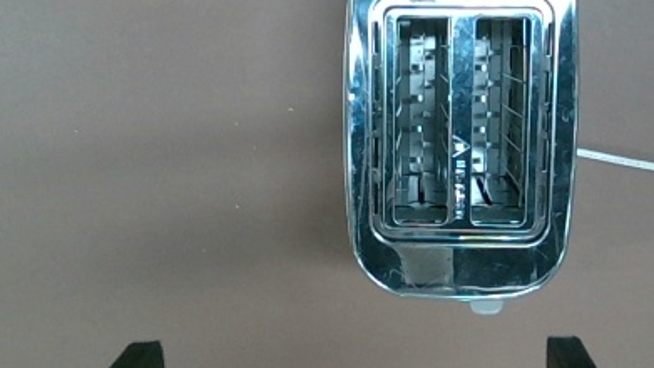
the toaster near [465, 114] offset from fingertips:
56 millimetres right; 30 millimetres up; 259 millimetres forward
